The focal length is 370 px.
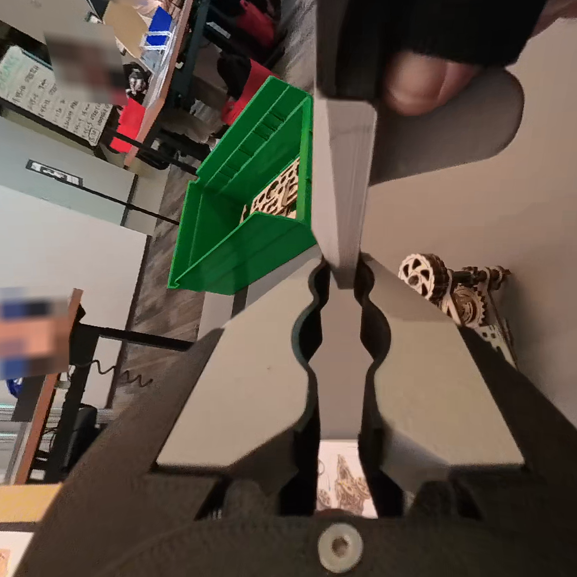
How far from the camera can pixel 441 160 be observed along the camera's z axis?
10.1 cm

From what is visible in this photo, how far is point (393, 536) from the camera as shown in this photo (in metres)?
0.048

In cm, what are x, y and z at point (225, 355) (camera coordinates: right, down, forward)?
(-1.3, 1.6, 8.9)

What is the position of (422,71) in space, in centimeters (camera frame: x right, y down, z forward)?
(3.2, -5.0, 8.0)

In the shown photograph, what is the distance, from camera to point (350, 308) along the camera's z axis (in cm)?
38.3

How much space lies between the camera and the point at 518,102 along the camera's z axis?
0.092 meters

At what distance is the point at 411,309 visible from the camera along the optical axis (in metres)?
0.097

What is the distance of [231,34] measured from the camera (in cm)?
303.4

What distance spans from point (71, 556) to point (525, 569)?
0.204 ft

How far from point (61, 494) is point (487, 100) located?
127 millimetres

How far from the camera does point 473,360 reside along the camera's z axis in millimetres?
78

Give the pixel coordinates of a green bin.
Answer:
[247, 198]

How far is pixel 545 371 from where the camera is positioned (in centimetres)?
20.7
